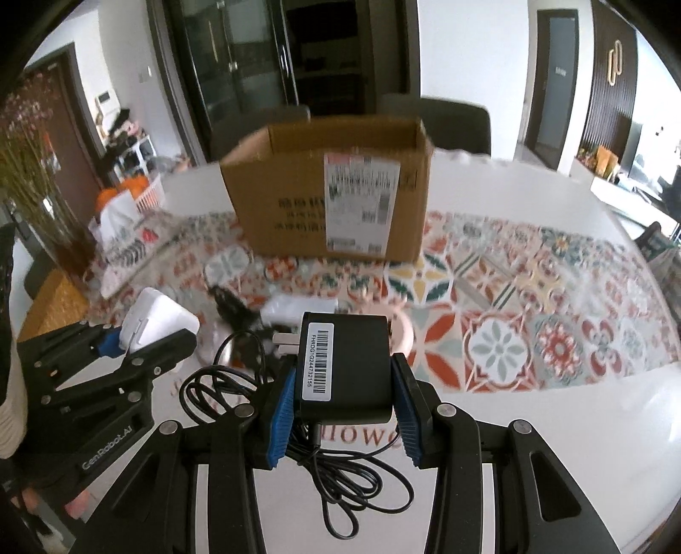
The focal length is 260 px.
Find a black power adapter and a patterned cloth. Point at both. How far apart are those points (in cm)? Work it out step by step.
Black power adapter: at (344, 379), depth: about 10.6 cm
Patterned cloth: at (511, 306), depth: about 28.0 cm
Offset across the image: about 21.0 cm
Depth offset = 28.0 - 10.6 = 17.4 cm
Distance = sqrt(offset across the image^2 + depth offset^2) = sqrt(21.0^2 + 17.4^2) = 27.3 cm
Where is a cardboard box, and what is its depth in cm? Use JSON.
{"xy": [289, 174], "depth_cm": 26.1}
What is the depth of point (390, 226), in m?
0.29
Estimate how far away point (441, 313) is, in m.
0.29
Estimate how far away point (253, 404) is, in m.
0.08
